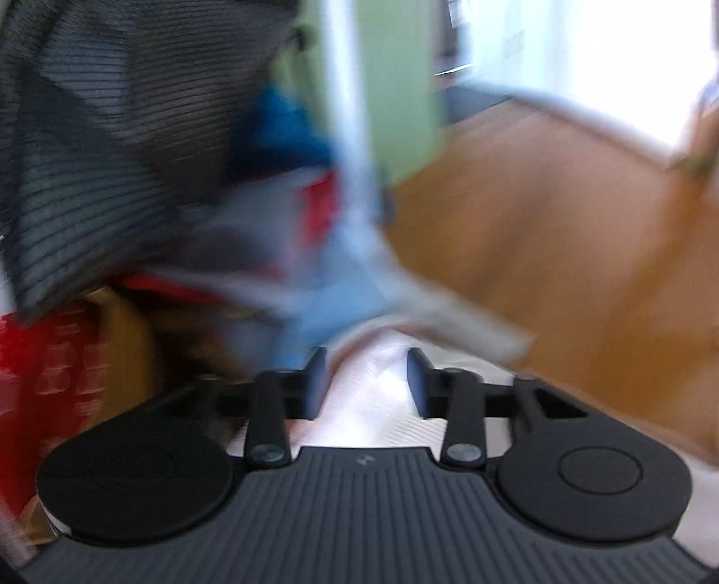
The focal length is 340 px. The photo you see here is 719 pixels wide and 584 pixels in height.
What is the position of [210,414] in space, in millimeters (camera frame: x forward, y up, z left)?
(73, -31, 38)

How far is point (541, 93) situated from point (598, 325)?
3.553 ft

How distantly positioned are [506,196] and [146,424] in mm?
607

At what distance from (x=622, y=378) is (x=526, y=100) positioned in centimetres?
115.9

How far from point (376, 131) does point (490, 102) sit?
764 millimetres

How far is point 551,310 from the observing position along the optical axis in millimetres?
369

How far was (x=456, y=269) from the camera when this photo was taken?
429mm

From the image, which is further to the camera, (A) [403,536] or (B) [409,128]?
(B) [409,128]

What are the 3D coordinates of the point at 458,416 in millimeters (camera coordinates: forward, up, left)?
(76, -31, -23)

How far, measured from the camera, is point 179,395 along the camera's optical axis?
8.1cm

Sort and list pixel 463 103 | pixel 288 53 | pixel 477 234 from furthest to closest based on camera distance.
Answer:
pixel 463 103
pixel 477 234
pixel 288 53

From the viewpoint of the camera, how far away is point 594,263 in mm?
418

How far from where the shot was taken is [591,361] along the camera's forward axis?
1.029 feet

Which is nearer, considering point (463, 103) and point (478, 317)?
point (478, 317)

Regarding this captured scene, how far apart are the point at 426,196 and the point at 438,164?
0.441 feet

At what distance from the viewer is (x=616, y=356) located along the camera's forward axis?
31.2 centimetres

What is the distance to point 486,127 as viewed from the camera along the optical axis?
0.795 metres

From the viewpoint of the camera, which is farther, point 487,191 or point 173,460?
point 487,191

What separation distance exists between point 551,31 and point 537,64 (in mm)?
159

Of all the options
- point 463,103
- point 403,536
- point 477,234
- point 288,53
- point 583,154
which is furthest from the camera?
point 463,103

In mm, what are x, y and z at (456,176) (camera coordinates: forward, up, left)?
(600, 217, -179)

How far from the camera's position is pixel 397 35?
43.4 centimetres

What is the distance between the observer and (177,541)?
3.6 centimetres
